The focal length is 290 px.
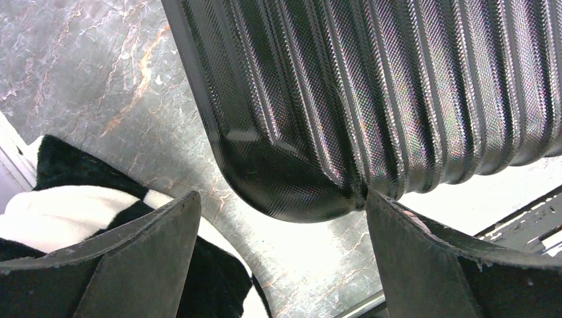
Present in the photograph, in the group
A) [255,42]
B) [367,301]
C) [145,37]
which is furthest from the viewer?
[367,301]

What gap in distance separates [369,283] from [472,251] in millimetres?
345

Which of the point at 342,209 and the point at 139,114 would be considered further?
the point at 139,114

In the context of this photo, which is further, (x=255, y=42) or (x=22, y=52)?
(x=22, y=52)

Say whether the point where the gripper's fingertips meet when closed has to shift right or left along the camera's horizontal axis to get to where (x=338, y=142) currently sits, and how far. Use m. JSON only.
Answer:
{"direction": "right", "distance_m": 0.028}

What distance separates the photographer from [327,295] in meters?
0.383

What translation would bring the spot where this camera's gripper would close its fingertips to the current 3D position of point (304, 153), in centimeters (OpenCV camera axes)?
(1.1, -2.2, -0.5)

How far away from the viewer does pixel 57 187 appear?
32.3 centimetres

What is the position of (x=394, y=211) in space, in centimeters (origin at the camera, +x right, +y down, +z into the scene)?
(4.2, 2.0, 10.9)

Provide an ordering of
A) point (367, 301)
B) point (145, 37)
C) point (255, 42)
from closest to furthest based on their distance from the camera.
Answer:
point (255, 42)
point (145, 37)
point (367, 301)

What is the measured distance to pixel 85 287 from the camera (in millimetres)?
65

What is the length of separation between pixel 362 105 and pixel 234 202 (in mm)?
259

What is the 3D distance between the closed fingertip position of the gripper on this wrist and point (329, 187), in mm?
25

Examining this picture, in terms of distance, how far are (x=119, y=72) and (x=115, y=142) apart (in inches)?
3.33

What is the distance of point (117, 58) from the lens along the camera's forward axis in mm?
339

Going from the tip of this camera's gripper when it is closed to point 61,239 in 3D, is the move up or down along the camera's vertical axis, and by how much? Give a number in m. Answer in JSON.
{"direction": "down", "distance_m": 0.043}

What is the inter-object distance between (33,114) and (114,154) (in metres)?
0.108

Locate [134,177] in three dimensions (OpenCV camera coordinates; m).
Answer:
(-0.191, 0.023, 0.359)

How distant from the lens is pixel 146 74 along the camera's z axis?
1.121 ft

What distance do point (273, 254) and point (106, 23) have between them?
1.138 ft

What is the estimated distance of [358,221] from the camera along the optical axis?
1.209 feet

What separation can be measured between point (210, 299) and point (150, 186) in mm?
171

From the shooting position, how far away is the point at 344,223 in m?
0.369

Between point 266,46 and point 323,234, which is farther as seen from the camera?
point 323,234

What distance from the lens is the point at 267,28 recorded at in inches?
5.42

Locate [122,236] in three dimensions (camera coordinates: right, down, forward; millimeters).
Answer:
(-50, 24, 88)

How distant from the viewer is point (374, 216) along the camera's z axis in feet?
0.437
